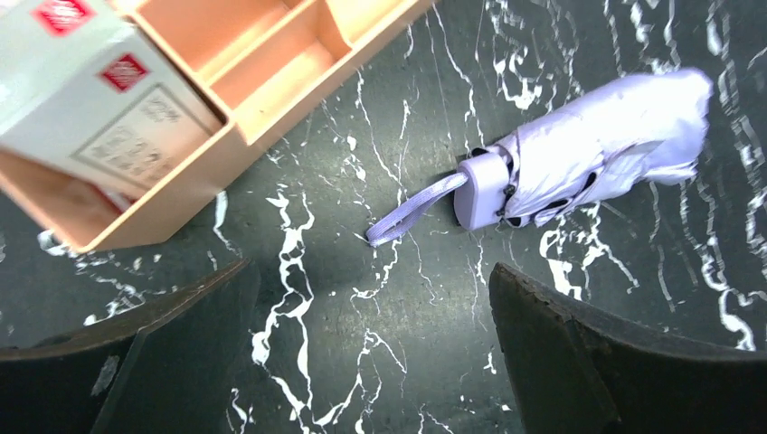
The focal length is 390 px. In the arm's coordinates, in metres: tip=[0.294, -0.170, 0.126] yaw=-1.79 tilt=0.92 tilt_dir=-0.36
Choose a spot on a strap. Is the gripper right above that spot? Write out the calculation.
Strap: at (398, 221)
Going straight down, the gripper lands at: (340, 252)
Gap right in the picture ≈ 0.034 m
Gap up in the picture ≈ 0.020 m
Picture right, in the arm's axes = (cos(yaw), sin(yaw)) = (cos(-1.79), sin(-1.79)) = (-0.217, -0.976)
Picture up, in the arm's axes = (-sin(yaw), cos(yaw)) = (0.976, -0.217)
Move = gap right × picture right + gap up × picture up = 0.034 × (-0.217, -0.976) + 0.020 × (0.976, -0.217) = (0.012, -0.038) m
Goal = tip + move = (0.294, -0.170) + (0.012, -0.038) = (0.306, -0.208) m
Distance to move = √(0.012² + (-0.038)²) = 0.040 m
Lined up (within 0.02 m)? 0.040 ≥ 0.02, so no
